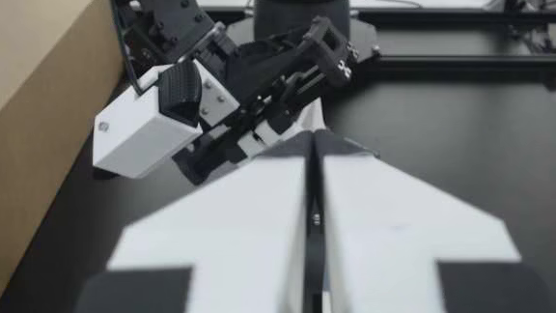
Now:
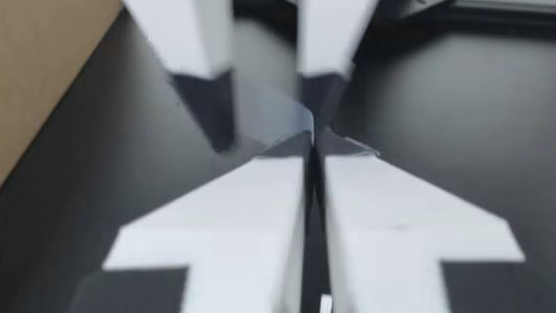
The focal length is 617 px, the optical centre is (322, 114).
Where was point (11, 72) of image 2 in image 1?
[54, 126]
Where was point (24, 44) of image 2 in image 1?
[61, 106]
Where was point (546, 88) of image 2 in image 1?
[451, 114]
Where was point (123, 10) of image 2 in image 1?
[119, 82]
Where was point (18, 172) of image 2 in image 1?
[60, 201]
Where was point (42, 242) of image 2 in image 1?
[88, 245]
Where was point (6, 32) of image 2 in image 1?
[51, 97]
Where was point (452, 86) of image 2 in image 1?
[380, 118]
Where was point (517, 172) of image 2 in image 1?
[430, 172]
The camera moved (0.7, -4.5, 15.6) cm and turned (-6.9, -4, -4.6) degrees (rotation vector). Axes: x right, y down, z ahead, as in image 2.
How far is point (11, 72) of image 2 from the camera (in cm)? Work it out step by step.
Match in image 1: (54, 126)
Lens distortion: small
Corrected for the turn = (54, 126) rotated by (6.9, 4, 4.6) degrees = (105, 33)
Disparity in x = 105 - 11 = 94 px
Pixels from centre = 105 - 322 = -217 px
Depth = (focal length · move right - pixels from centre · move ahead) / disparity = (617 · 0.7 - (-217) · 15.6) / 94 = (431.9 - (-3385.2)) / 94 = 3817.1 / 94 = 40.6 cm
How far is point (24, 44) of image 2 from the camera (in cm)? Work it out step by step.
Match in image 1: (61, 106)
Lens distortion: small
Corrected for the turn = (61, 106) rotated by (6.9, 4, 4.6) degrees = (112, 13)
Disparity in x = 112 - 24 = 88 px
Pixels from centre = 112 - 322 = -210 px
Depth = (focal length · move right - pixels from centre · move ahead) / disparity = (617 · 0.7 - (-210) · 15.6) / 88 = (431.9 - (-3276)) / 88 = 3707.9 / 88 = 42.1 cm
